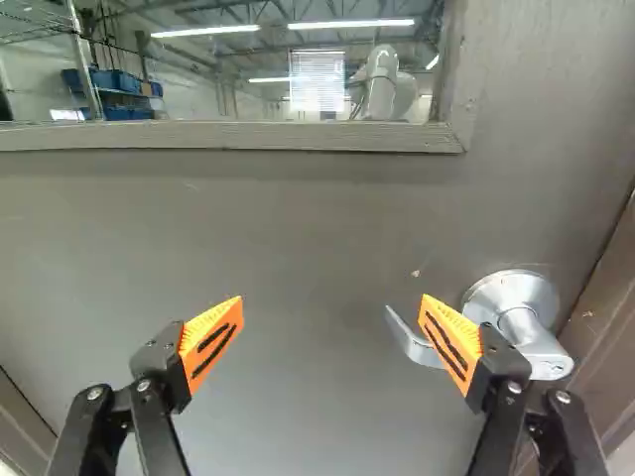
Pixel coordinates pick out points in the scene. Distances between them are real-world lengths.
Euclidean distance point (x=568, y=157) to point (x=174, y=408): 291 mm.
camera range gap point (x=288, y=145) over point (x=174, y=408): 71 mm.
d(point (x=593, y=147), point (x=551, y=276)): 105 mm.
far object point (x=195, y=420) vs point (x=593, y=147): Point (x=195, y=420).
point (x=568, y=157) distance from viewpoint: 165 mm.
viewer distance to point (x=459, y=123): 163 mm.
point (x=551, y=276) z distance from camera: 202 mm.
